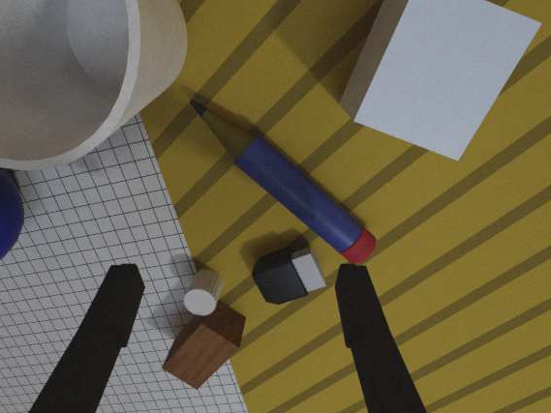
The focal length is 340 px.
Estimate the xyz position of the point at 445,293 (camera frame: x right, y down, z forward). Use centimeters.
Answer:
(9.8, 5.0, 20.1)

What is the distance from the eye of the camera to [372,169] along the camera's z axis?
175 mm

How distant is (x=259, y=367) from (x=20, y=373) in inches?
7.25

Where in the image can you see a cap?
(203,292)

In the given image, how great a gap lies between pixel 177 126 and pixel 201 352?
129 millimetres

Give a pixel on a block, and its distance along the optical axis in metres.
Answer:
(205,345), 0.196 metres

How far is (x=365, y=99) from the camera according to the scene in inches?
4.54

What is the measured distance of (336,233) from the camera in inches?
6.69

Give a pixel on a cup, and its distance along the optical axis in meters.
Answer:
[58,59], 0.149 meters

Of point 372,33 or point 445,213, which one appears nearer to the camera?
point 372,33

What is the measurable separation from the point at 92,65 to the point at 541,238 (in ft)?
0.799

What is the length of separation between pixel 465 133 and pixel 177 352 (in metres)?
0.184

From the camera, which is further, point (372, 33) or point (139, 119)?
point (139, 119)

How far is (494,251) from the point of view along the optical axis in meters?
0.189

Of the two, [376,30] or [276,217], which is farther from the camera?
[276,217]

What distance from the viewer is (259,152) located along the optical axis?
0.158 metres

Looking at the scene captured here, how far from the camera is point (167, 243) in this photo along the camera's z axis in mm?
201

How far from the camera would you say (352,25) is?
150 millimetres

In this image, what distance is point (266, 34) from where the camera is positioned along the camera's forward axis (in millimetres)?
154

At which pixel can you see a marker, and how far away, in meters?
(290, 187), 0.162 meters

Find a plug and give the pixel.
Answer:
[288,275]

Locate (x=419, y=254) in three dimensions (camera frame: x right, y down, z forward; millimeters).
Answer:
(80, 27, 193)
